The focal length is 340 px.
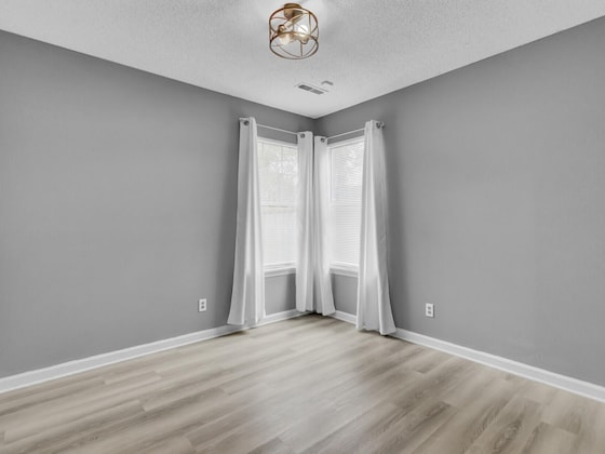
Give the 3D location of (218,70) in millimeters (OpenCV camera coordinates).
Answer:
(-779, -1465, 3225)

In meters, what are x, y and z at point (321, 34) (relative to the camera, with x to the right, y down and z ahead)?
(0.15, -1.46, 2.57)

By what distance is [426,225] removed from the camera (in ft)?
11.1

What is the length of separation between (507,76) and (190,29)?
2555 mm

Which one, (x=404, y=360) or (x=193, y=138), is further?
(x=193, y=138)

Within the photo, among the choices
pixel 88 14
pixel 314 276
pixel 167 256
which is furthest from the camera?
pixel 314 276

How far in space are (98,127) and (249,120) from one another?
1469 mm

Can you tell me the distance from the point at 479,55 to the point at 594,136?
44.7 inches

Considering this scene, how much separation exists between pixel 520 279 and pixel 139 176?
3452 mm

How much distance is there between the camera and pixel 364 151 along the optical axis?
3.80m

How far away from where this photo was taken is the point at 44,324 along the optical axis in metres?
2.78

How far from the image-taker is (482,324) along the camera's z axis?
294cm

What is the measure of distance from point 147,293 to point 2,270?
1047mm

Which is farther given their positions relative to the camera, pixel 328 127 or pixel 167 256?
pixel 328 127

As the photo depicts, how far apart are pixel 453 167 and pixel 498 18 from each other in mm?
1222

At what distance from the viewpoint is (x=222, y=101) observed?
3.77 meters

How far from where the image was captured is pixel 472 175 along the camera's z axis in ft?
9.85

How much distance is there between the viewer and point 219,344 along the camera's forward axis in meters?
3.51

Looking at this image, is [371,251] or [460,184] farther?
[371,251]

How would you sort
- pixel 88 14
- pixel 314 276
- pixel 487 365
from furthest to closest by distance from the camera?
pixel 314 276, pixel 487 365, pixel 88 14

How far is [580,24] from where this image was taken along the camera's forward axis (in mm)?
2354

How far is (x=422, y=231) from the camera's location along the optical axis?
134 inches

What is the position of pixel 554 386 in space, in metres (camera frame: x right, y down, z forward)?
(1.90, 1.20, 2.46)
